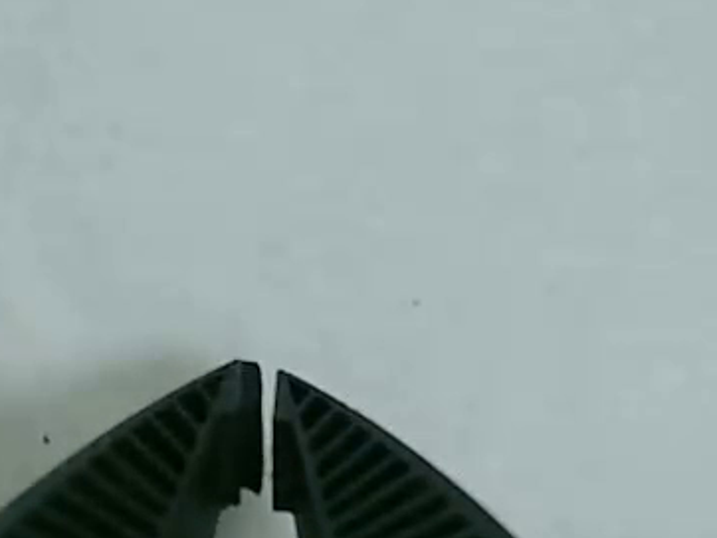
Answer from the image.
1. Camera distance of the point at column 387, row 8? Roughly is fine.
14 cm
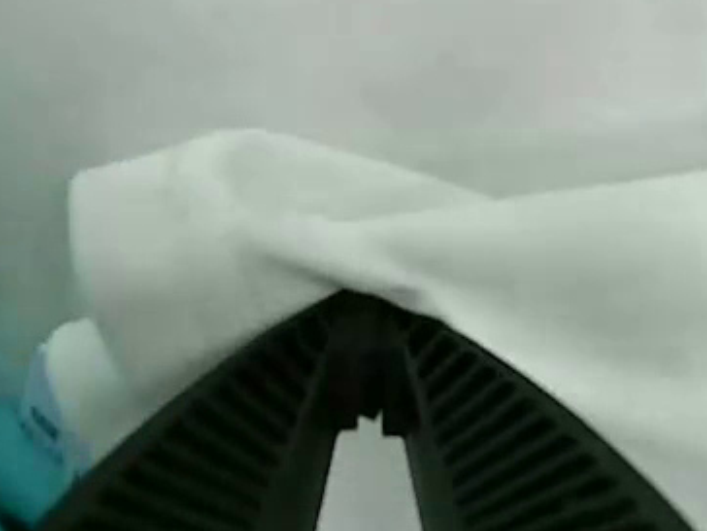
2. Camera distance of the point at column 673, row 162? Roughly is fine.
11 cm
